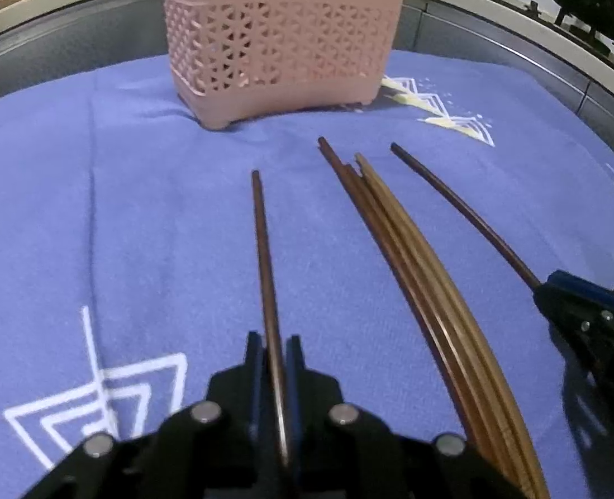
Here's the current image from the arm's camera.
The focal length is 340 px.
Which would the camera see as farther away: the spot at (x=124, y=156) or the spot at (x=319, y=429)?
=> The spot at (x=124, y=156)
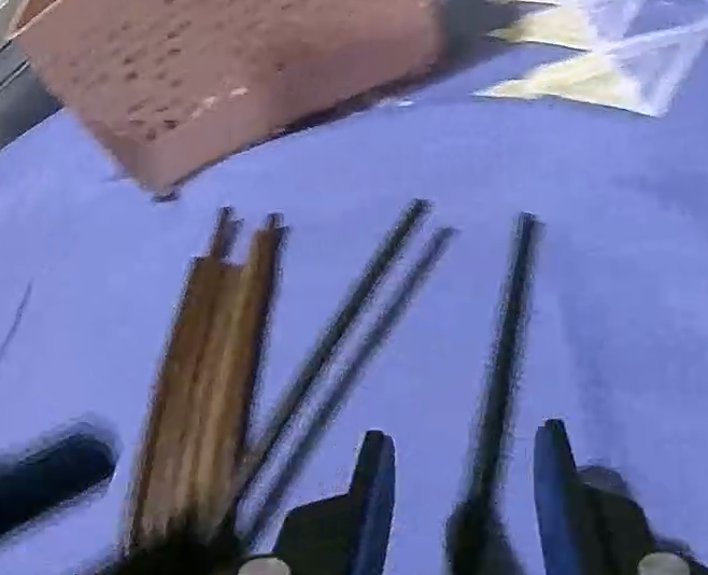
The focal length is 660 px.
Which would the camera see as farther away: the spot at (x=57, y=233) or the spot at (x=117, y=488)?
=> The spot at (x=57, y=233)
